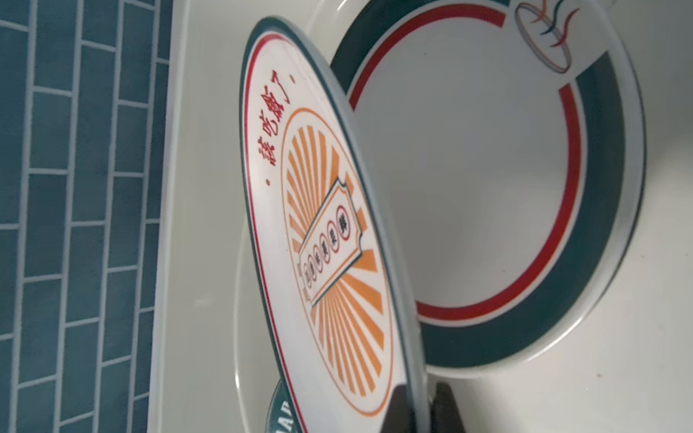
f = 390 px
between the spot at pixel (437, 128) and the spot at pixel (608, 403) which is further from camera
The spot at pixel (437, 128).
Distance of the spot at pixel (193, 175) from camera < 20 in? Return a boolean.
True
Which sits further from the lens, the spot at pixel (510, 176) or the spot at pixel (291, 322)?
The spot at pixel (291, 322).
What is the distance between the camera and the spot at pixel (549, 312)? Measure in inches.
5.5 in.
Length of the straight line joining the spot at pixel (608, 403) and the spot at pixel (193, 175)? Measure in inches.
9.6 in.
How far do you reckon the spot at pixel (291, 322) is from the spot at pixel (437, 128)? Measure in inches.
4.6 in.
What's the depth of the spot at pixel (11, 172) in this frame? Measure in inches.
21.1 in.
